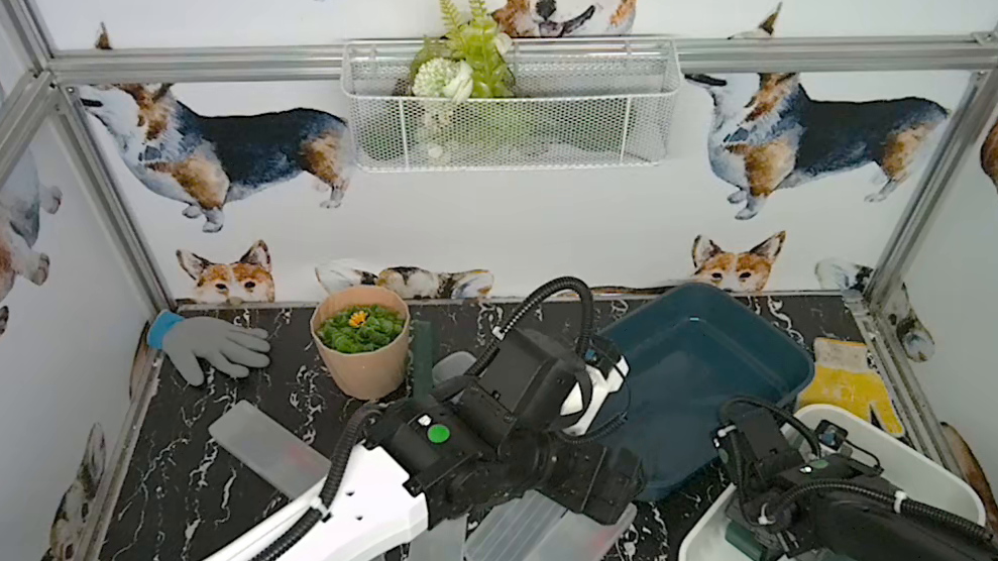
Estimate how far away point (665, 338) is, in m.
1.170
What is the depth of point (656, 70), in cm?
94.2
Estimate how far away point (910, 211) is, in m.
1.142
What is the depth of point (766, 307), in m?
1.240
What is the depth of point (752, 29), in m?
0.953
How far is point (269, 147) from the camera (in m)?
1.070
